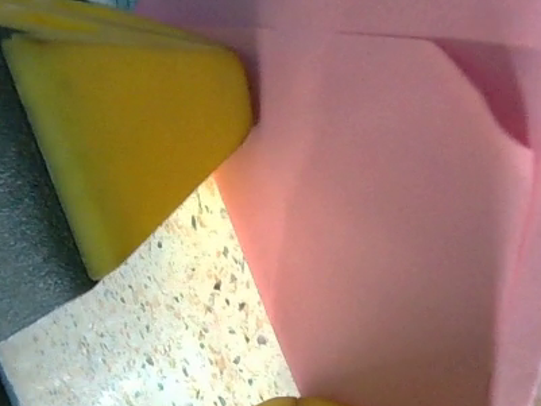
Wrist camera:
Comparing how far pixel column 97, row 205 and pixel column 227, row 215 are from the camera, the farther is pixel column 227, row 215.
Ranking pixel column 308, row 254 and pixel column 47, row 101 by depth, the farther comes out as pixel column 308, row 254.
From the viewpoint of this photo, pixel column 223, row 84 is 9 centimeters away.
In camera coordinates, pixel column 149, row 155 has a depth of 8 centimeters.
